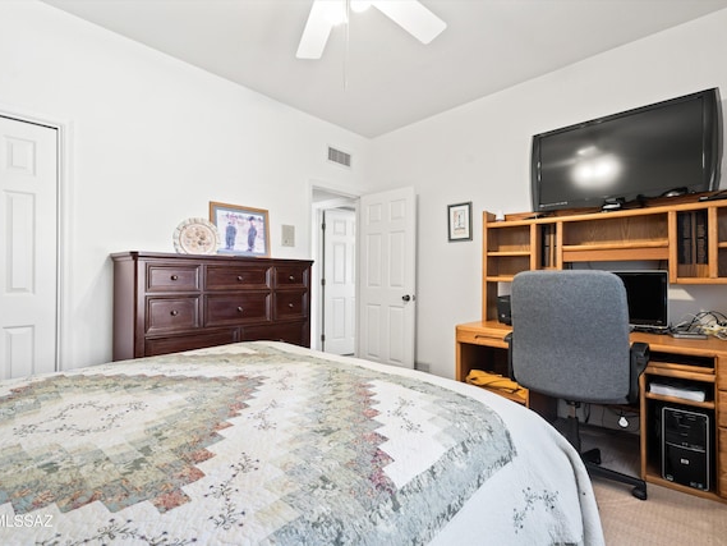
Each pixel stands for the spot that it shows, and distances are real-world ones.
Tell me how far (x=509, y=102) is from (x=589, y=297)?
219 centimetres

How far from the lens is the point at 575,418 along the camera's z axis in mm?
2204

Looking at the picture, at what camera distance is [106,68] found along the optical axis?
247 centimetres

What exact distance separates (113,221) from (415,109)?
2.83 m

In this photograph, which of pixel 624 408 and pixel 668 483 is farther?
pixel 624 408

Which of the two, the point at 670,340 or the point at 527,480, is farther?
the point at 670,340

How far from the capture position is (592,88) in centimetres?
291

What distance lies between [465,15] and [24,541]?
9.63 feet

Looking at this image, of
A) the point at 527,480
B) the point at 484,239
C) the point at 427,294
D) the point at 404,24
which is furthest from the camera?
the point at 427,294

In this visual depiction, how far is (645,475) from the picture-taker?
84.1 inches

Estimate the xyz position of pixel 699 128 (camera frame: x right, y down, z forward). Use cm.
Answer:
(197, -85, 229)

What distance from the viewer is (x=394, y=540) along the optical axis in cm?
63

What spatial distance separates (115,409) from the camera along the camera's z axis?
3.08ft

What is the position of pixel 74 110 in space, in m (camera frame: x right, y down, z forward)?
(-1.86, -1.04, 2.34)

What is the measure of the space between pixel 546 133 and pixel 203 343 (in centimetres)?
295

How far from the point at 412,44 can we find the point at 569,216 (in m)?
1.66

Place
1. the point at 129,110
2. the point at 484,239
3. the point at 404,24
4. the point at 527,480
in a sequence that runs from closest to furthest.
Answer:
1. the point at 527,480
2. the point at 404,24
3. the point at 129,110
4. the point at 484,239

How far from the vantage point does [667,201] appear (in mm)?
2518

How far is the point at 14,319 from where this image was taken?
2127 mm

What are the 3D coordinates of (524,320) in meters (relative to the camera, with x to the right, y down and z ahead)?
(0.87, 0.26, 2.08)

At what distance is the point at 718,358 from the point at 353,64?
2912 millimetres

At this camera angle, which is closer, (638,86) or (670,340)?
(670,340)

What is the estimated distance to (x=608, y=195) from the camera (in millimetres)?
2643
